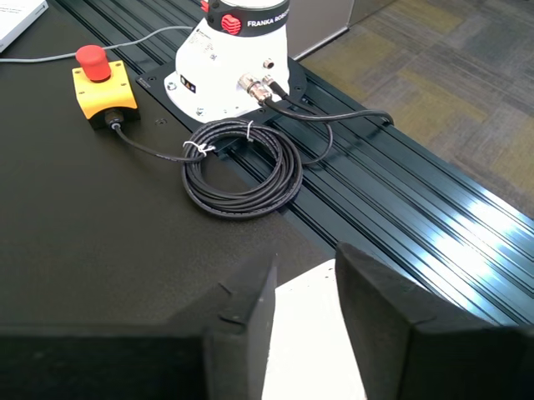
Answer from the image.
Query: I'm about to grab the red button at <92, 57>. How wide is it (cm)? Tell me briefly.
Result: Just about 3 centimetres.
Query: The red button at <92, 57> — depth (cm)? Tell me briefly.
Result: Approximately 44 centimetres.
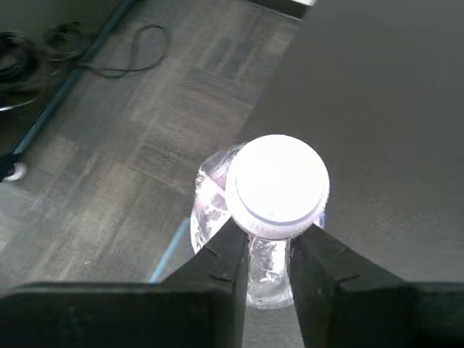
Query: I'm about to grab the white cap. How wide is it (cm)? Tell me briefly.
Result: Just about 3 centimetres.
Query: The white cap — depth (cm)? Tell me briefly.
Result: Approximately 8 centimetres.
